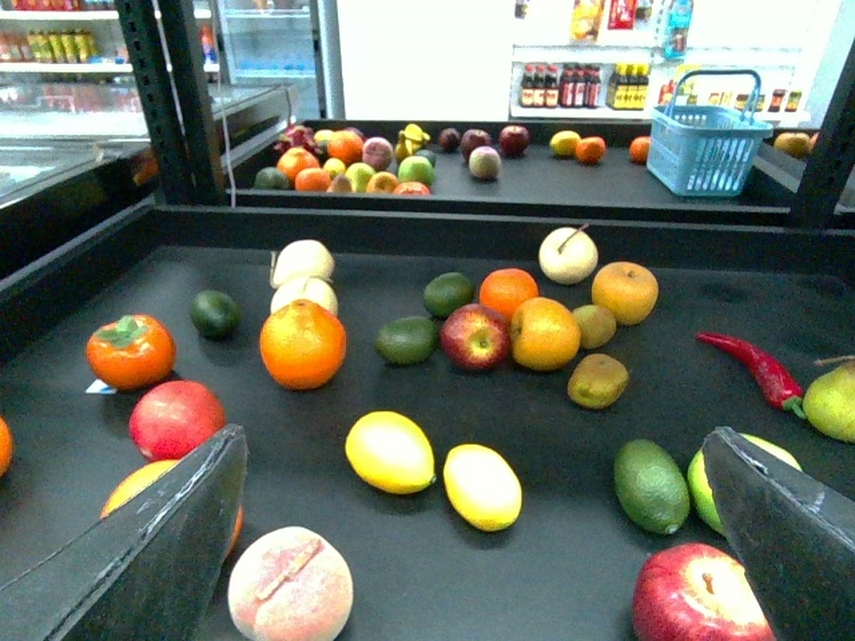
what's the in-plane offset to the black shelf tray located at (553, 577) from the tool tip's line
a. 92 millimetres to the right, then 314 millimetres up
b. 92 millimetres to the left, then 314 millimetres up
c. 92 millimetres to the right, then 314 millimetres down
d. 92 millimetres to the left, then 314 millimetres down
c. 92 millimetres to the right, then 314 millimetres down

The lemon located at (388, 448) is to the right of the end effector, true?
a. Yes
b. No
b. No

Tell me the along-axis distance from the gripper's tips to the black shelf tray located at (553, 577).
a. 121 millimetres
b. 462 millimetres
c. 189 millimetres
d. 295 millimetres
c. 189 millimetres

Where is the lemon located at (388, 448) vertically relative to where my hand is pointing, in the wrist camera image?
a. 269 millimetres down
b. 269 millimetres up
a. 269 millimetres down

camera to the lemon located at (388, 448) distance pls
a. 989 millimetres
b. 486 millimetres
c. 2014 millimetres
b. 486 millimetres

